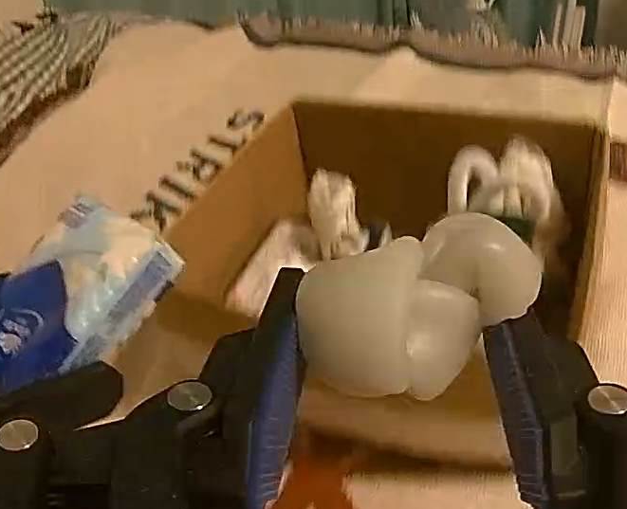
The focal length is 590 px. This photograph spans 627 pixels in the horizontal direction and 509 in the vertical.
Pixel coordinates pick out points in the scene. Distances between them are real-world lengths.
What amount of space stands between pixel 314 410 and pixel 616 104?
42.5 centimetres

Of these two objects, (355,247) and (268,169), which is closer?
(355,247)

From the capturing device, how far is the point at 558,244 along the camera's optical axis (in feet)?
1.11

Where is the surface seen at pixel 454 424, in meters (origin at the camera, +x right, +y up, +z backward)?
(0.063, -0.081, -0.260)

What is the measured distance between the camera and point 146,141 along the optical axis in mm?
561

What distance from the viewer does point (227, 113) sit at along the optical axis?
607mm

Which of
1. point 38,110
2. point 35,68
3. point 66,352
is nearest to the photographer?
point 66,352

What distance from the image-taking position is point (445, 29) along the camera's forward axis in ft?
5.79

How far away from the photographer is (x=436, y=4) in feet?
6.72

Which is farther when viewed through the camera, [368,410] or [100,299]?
[368,410]

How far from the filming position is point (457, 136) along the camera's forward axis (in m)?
0.37

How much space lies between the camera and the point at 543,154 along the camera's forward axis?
13.67 inches

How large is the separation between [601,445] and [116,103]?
1.916ft

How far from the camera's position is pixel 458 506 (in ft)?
0.91

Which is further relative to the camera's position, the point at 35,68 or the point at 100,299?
the point at 35,68

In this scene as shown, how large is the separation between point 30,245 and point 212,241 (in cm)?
21.2

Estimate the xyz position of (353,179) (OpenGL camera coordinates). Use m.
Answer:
(0.029, 0.055, -0.426)

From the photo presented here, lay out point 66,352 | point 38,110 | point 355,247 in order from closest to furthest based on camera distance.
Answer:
1. point 66,352
2. point 355,247
3. point 38,110

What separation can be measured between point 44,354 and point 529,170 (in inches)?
9.81

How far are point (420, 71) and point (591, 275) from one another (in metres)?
0.42

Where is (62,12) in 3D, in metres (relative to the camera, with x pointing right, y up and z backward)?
(-0.477, 0.414, -0.939)

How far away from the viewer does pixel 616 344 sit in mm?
332

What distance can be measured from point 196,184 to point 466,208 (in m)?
0.30
